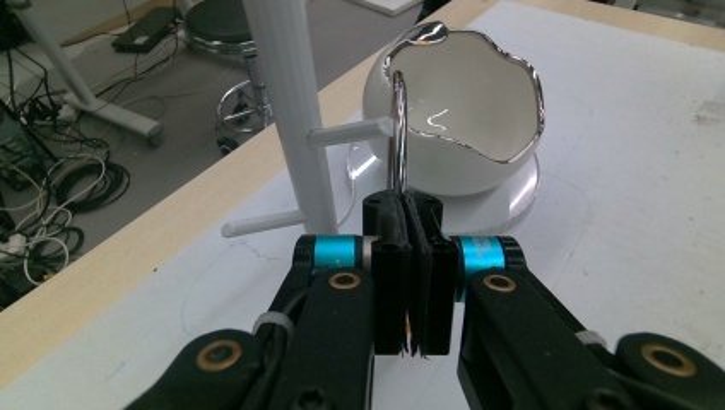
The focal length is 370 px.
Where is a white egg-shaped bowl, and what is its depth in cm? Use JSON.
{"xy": [472, 84], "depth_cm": 30.7}
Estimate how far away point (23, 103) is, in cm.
146.7
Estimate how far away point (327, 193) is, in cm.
19.2
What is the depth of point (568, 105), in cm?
39.4
